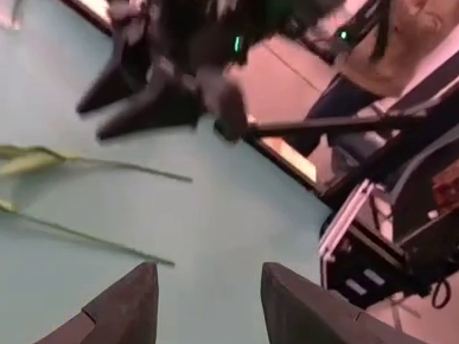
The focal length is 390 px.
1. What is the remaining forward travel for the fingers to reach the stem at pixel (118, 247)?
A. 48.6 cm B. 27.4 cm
B. 27.4 cm
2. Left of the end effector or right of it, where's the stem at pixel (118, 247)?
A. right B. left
B. left
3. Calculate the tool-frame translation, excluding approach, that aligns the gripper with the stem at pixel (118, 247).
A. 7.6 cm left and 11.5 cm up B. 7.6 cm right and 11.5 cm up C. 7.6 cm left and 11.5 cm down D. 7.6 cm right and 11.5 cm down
C. 7.6 cm left and 11.5 cm down
